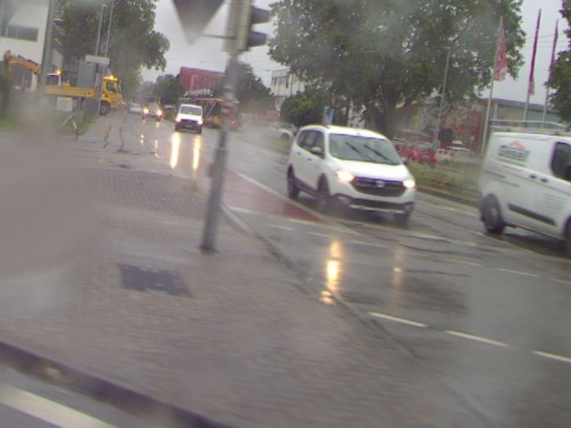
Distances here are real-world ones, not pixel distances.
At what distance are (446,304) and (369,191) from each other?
7.12 m

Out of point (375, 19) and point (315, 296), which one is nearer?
point (315, 296)

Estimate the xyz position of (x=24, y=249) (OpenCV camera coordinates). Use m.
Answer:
(-2.66, 0.36, 8.37)

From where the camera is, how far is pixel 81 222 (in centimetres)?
1081

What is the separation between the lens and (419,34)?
258ft

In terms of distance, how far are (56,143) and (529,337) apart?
21.3 m

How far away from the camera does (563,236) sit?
49.4 feet

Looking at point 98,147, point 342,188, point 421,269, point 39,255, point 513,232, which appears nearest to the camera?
point 39,255

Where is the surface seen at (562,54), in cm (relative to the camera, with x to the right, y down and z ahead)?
(1863, -1070, 6120)

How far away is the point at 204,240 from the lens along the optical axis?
405 inches

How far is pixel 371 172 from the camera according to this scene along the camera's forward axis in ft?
53.7

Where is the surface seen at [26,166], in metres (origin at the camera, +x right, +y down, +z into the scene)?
(-5.70, -0.97, 18.04)

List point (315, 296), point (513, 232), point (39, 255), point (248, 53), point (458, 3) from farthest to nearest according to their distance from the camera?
point (458, 3) → point (513, 232) → point (248, 53) → point (315, 296) → point (39, 255)

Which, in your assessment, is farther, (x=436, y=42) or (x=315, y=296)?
(x=436, y=42)

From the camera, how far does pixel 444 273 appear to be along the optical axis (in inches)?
442

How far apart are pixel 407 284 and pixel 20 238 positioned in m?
4.33

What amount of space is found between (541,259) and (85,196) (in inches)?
287

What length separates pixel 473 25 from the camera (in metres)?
82.4

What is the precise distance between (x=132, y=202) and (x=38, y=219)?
349 centimetres

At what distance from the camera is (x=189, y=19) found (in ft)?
33.5

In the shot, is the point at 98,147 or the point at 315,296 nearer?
the point at 315,296

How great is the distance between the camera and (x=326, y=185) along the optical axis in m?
16.7

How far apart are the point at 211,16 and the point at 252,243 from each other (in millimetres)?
2981
